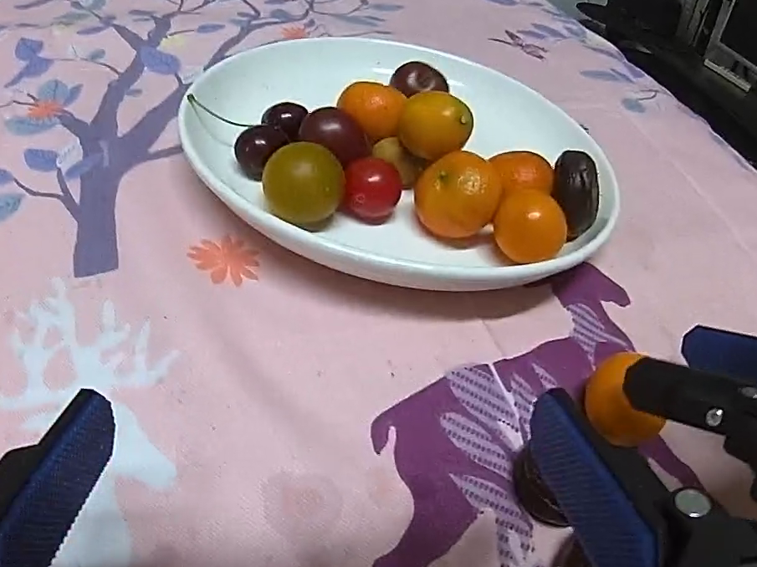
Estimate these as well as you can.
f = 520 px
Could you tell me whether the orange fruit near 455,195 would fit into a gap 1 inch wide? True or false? false
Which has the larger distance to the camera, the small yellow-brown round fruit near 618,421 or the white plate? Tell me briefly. the white plate
